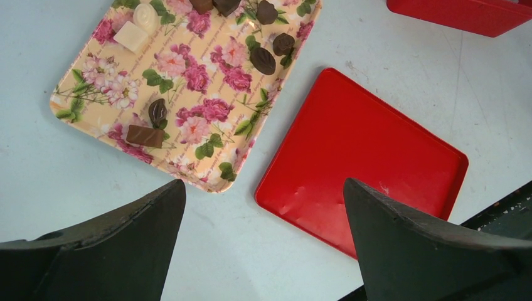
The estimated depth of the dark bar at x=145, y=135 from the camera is 29.6 centimetres.
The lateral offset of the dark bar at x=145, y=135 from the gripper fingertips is 13.2 centimetres left.
